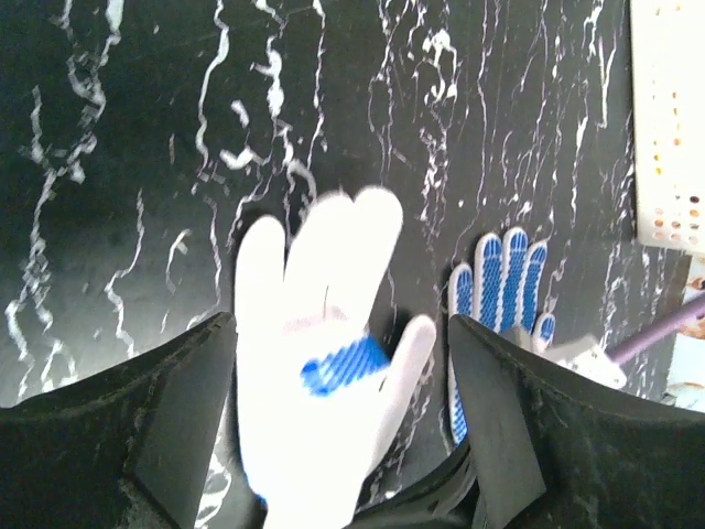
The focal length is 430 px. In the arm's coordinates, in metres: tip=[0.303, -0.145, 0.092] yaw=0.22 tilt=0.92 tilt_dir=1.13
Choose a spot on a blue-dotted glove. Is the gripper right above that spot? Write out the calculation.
Blue-dotted glove: pixel (500, 298)
Going straight down, the gripper lands at: (243, 283)
Offset right in the picture ≈ 0.212 m
Offset up in the picture ≈ -0.041 m
Picture right, in the arm's axes = (cos(yaw), sin(yaw)) = (cos(0.22), sin(0.22)) = (0.976, 0.218)
Picture up, in the arm's axes = (-sin(yaw), cos(yaw)) = (-0.218, 0.976)
Move = offset right × picture right + offset up × picture up = 0.212 × (0.976, 0.218) + (-0.041) × (-0.218, 0.976) = (0.216, 0.006) m
Target = tip + move = (0.303, -0.145) + (0.216, 0.006) = (0.519, -0.139) m
Distance to move = √(0.216² + 0.006²) = 0.216 m
Lined up (within 0.02 m)? 0.216 ≥ 0.02, so no
